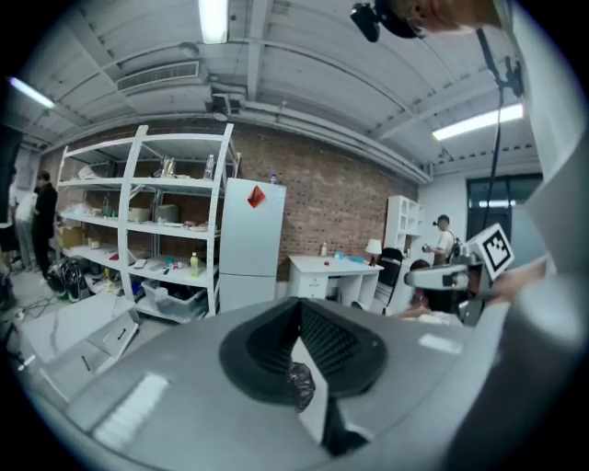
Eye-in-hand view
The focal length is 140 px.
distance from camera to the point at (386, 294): 204 cm.
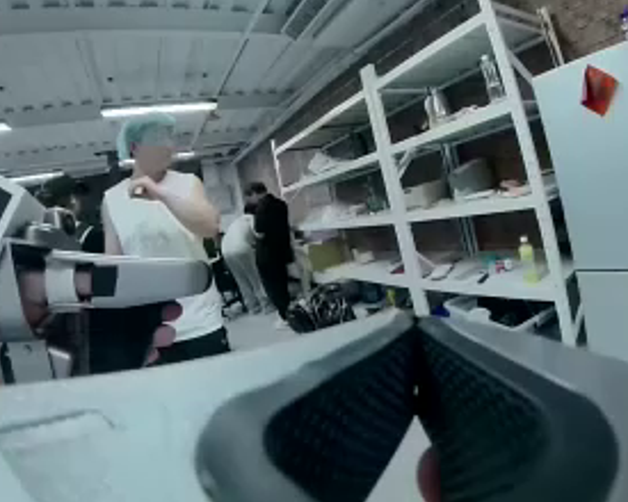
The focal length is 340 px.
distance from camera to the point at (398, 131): 280 cm.
